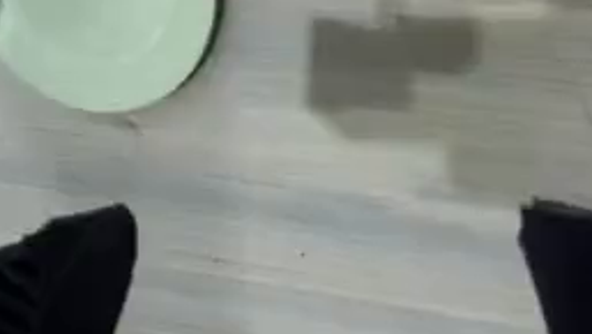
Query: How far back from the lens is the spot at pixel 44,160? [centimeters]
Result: I'd say 40.9cm.
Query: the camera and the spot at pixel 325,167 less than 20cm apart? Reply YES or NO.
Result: NO.
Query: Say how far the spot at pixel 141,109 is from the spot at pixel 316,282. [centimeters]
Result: Around 11.4cm, point to point.
